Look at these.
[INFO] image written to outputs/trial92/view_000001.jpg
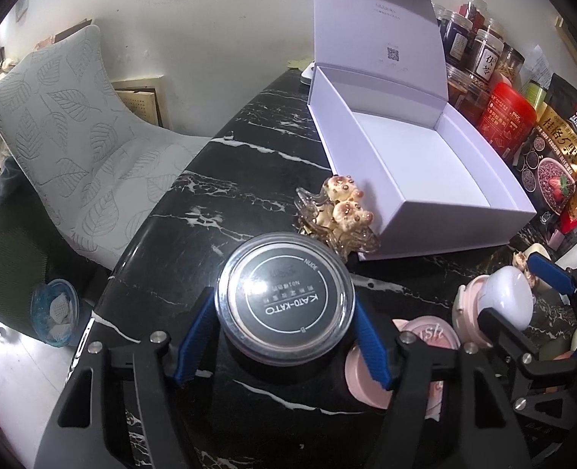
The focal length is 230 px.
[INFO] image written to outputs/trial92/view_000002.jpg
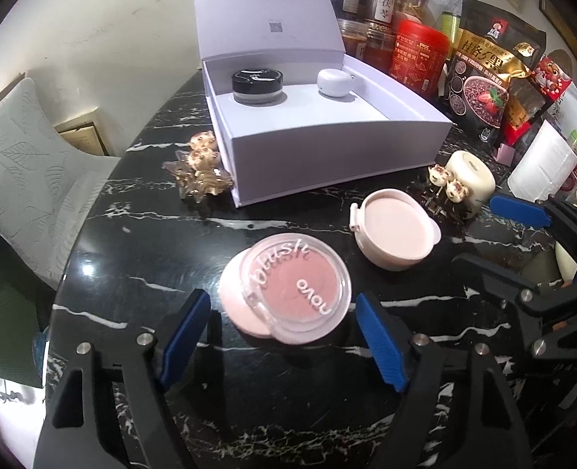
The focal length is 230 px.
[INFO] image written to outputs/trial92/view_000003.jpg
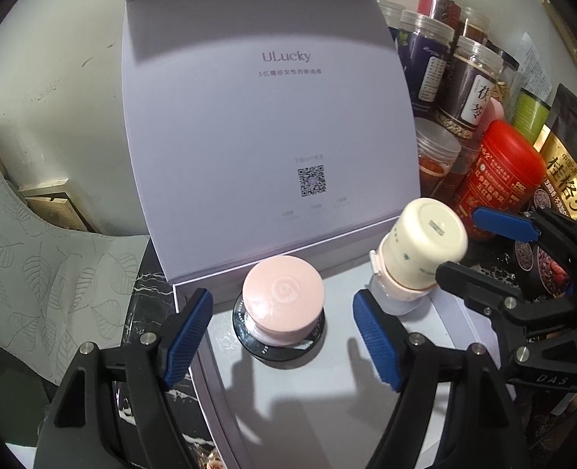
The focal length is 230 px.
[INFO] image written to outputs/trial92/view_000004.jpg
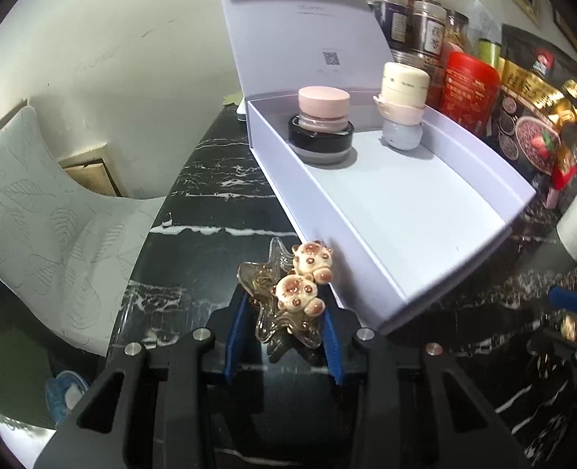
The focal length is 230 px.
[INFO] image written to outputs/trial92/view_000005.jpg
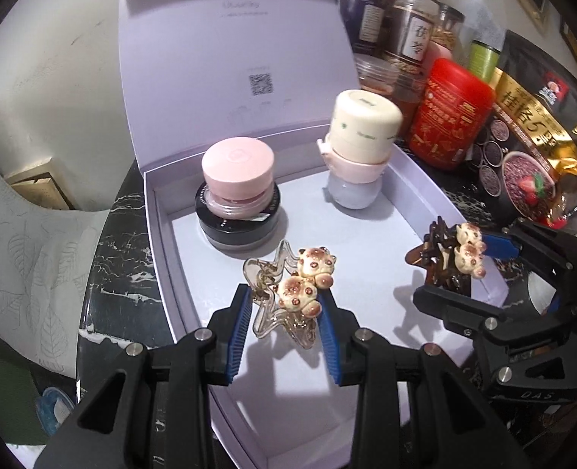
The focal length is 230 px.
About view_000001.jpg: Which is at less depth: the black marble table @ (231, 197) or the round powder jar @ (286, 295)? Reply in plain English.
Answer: Looking at the black marble table @ (231, 197) and the round powder jar @ (286, 295), the camera sits closer to the round powder jar.
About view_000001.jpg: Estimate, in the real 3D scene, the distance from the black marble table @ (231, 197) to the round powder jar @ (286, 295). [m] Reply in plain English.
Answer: From the black marble table @ (231, 197) to the round powder jar @ (286, 295) it is 0.096 m.
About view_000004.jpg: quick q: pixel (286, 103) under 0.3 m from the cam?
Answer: yes
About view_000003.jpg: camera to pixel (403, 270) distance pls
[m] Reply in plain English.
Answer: Pixel (403, 270) sits 0.140 m from the camera.
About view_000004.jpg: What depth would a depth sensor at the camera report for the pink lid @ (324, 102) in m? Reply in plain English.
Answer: The z-distance from the camera to the pink lid @ (324, 102) is 0.180 m.
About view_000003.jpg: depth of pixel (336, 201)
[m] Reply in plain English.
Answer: Pixel (336, 201) sits 0.162 m from the camera.
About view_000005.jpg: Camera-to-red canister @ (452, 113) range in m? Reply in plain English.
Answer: Judging by eye, the red canister @ (452, 113) is 0.208 m from the camera.
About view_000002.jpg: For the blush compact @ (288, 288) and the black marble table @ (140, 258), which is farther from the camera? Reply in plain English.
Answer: Ranking the blush compact @ (288, 288) and the black marble table @ (140, 258) by depth, the farther comes out as the black marble table.
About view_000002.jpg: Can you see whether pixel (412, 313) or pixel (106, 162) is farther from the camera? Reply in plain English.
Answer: Of pixel (412, 313) and pixel (106, 162), the one sitting further away is pixel (106, 162).
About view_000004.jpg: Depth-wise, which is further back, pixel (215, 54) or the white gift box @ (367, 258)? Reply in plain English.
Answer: Comparing how far pixel (215, 54) and the white gift box @ (367, 258) are from the camera, the farther is pixel (215, 54).
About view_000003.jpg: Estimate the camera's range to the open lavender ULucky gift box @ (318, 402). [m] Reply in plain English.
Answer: Judging by eye, the open lavender ULucky gift box @ (318, 402) is 0.148 m from the camera.
